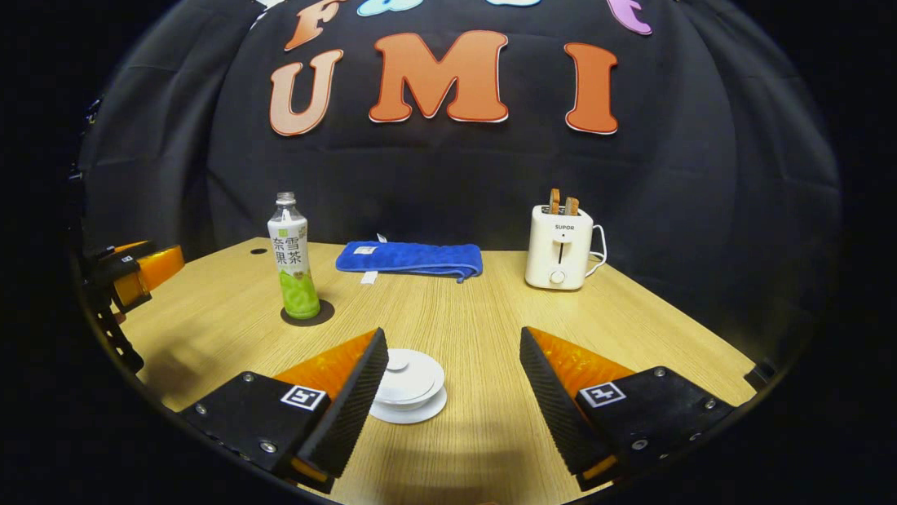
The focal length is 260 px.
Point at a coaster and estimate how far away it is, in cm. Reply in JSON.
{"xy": [324, 315], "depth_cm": 36.2}
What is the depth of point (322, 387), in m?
0.076
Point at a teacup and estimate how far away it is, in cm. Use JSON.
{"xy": [409, 387], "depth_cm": 17.2}
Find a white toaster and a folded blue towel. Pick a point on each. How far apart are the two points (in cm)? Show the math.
White toaster: at (557, 246), depth: about 48.0 cm
Folded blue towel: at (411, 257), depth: about 60.2 cm
Difference across the image: about 30.1 cm
Depth difference = 60.2 - 48.0 = 12.2 cm
Distance = sqrt(difference across the image^2 + depth difference^2) = sqrt(30.1^2 + 12.2^2) = 32.5 cm
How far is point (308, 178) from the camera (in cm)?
72.6
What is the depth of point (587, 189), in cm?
68.7
